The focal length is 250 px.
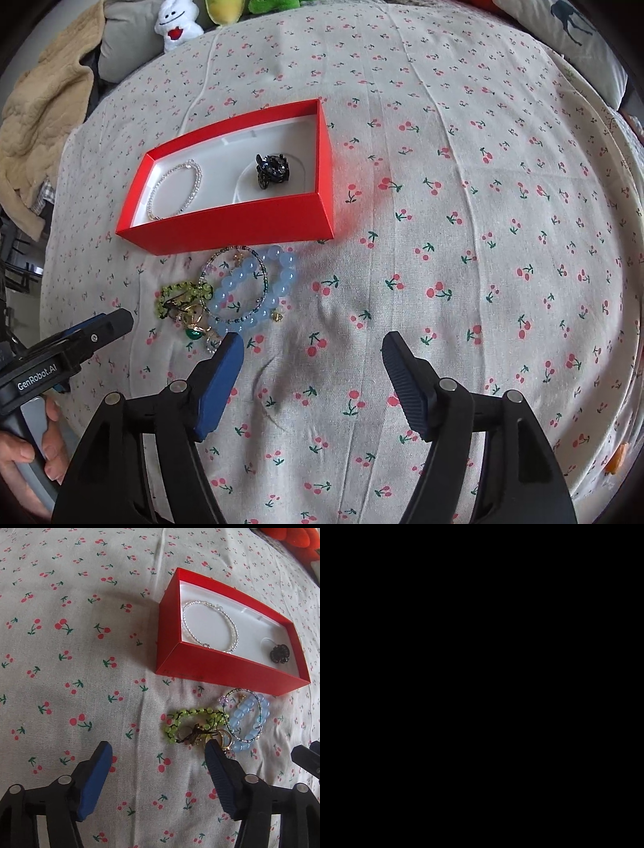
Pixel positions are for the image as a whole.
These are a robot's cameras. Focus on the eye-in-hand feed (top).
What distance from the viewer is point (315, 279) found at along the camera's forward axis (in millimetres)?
174

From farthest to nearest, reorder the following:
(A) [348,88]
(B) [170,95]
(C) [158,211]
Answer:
(B) [170,95]
(A) [348,88]
(C) [158,211]

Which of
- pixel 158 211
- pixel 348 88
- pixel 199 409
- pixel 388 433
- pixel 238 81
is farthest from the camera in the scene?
pixel 238 81

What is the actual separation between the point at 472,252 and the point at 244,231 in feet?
0.542

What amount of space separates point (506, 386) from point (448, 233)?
12.1 centimetres

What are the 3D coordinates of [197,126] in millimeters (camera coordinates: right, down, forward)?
(-147, -181, 244)

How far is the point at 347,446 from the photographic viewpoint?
5.19 inches

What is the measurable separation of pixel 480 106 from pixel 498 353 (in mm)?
253

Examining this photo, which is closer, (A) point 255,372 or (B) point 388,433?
(B) point 388,433

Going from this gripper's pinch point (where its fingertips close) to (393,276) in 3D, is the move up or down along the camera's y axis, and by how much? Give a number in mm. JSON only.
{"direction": "up", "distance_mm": 34}

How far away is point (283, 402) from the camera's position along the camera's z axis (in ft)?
0.480

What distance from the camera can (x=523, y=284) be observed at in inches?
5.43

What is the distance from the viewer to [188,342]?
0.605ft

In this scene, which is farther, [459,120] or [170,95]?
[170,95]

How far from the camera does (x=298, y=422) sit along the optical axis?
141mm

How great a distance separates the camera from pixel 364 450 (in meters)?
0.128

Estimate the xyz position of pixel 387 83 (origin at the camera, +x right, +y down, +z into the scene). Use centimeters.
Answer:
(8.2, -21.5, 21.2)

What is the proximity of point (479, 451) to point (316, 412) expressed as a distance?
0.404ft

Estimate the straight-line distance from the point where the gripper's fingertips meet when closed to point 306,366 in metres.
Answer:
0.036

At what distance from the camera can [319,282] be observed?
0.567ft

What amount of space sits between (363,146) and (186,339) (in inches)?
8.94

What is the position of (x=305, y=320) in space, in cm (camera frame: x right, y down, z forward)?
(-0.6, 3.3, 16.9)

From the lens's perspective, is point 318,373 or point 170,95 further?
point 170,95

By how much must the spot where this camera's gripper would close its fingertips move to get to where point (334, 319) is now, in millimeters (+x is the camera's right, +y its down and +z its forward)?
(12, -5, 34)

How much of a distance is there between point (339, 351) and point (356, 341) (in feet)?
0.042

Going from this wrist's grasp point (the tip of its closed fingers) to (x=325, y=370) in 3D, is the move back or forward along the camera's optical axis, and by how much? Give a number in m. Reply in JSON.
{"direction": "forward", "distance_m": 0.020}

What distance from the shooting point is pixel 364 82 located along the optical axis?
0.216m
